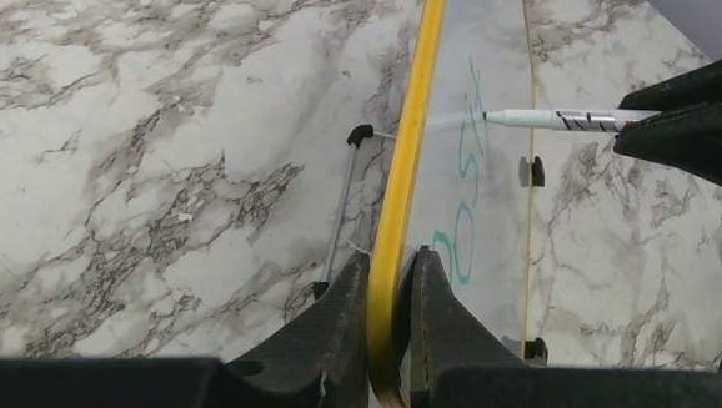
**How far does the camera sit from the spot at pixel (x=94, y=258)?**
That's 34.3cm.

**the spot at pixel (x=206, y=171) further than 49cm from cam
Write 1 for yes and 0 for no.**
0

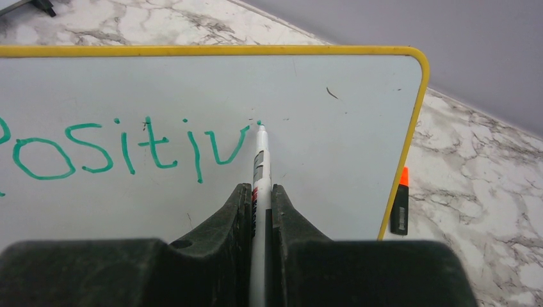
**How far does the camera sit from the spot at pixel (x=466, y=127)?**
That's 50.8cm.

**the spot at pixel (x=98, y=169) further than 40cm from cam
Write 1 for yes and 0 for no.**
0

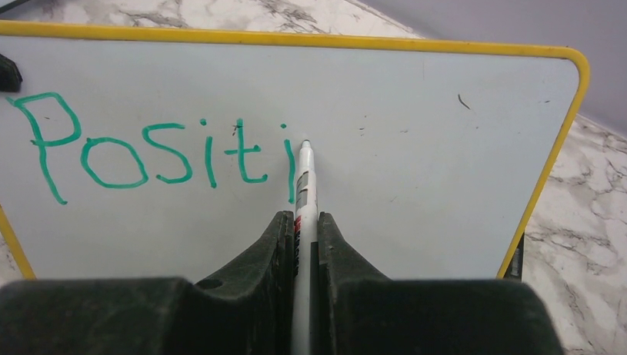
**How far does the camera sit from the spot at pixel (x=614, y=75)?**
That's 44.7cm.

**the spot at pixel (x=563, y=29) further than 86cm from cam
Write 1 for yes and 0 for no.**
0

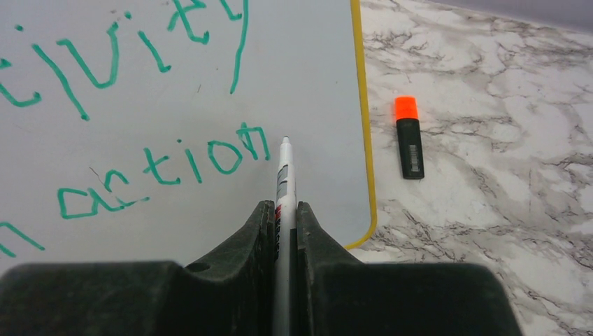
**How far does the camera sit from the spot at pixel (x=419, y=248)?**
That's 31.8cm.

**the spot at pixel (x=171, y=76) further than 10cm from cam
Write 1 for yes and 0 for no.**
1

